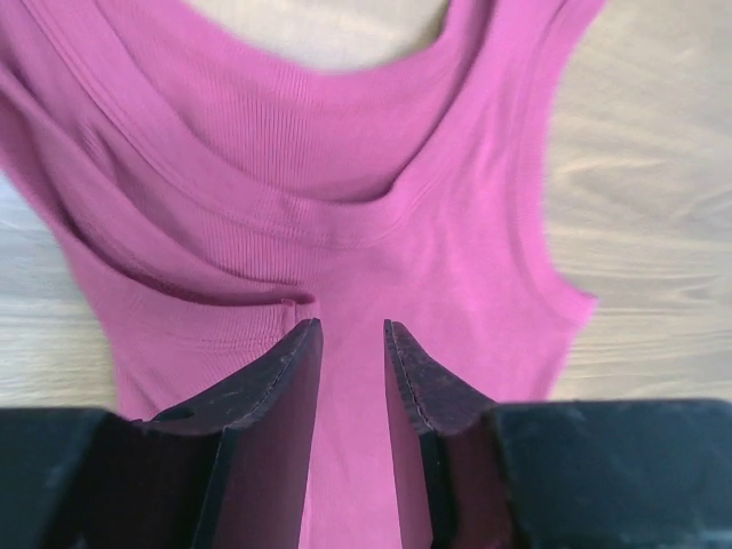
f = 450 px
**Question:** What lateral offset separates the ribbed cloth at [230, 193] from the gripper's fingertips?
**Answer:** Left: 0.052 metres.

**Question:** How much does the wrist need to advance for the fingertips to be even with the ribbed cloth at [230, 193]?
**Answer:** 0.064 metres.

